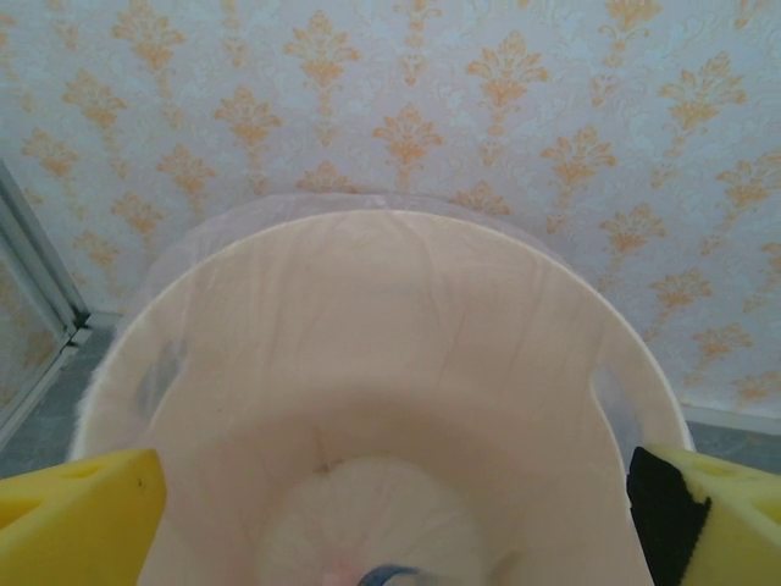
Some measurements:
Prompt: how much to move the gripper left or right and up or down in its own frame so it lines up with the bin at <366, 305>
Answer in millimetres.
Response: 18 to the left, then 90 down

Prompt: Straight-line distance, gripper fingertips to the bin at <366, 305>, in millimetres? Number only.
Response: 262

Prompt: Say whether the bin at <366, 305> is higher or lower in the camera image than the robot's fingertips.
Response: higher

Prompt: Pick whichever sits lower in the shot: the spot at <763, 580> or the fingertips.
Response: the spot at <763, 580>

